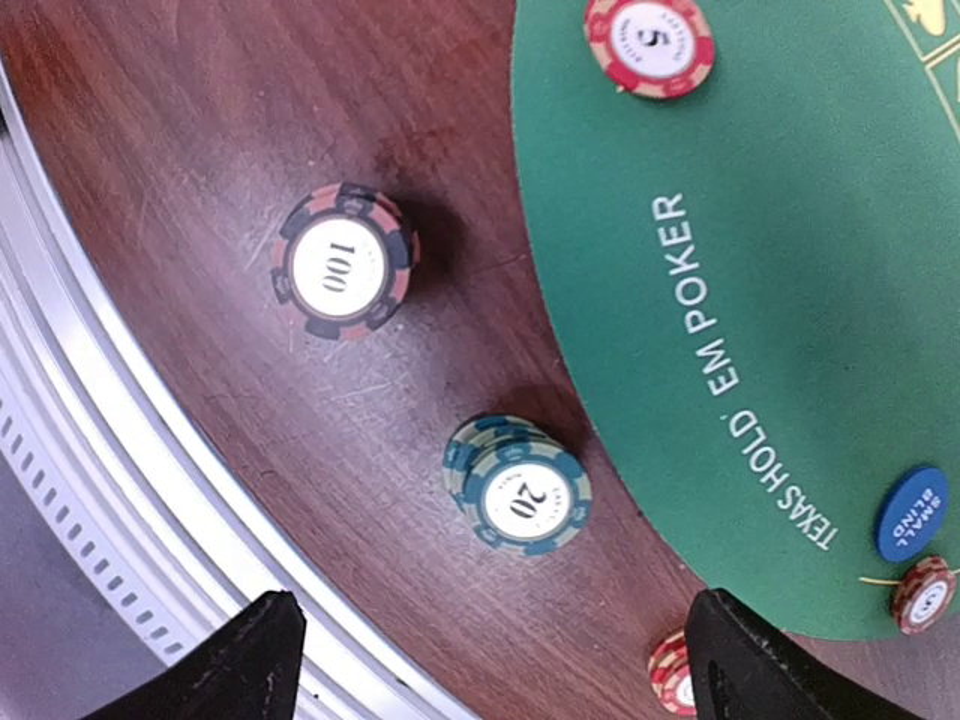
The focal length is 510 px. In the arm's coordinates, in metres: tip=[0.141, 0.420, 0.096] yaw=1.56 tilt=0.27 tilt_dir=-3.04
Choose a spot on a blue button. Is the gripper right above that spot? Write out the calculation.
Blue button: at (915, 509)
Going straight down, the gripper lands at: (500, 509)
Offset right in the image ≈ 0.192 m
Offset up in the image ≈ -0.030 m
Image right, in the arm's axes = (cos(yaw), sin(yaw)) = (cos(1.56), sin(1.56)) = (0.011, 1.000)
Image up, in the arm's axes = (-sin(yaw), cos(yaw)) = (-1.000, 0.011)
Move = offset right × image right + offset up × image up = 0.192 × (0.011, 1.000) + (-0.030) × (-1.000, 0.011) = (0.032, 0.192) m
Target = tip + move = (0.141, 0.420) + (0.032, 0.192) = (0.173, 0.612) m
Distance to move = √(0.032² + 0.192²) = 0.195 m
Lined up (within 0.02 m)? 0.195 ≥ 0.02, so no
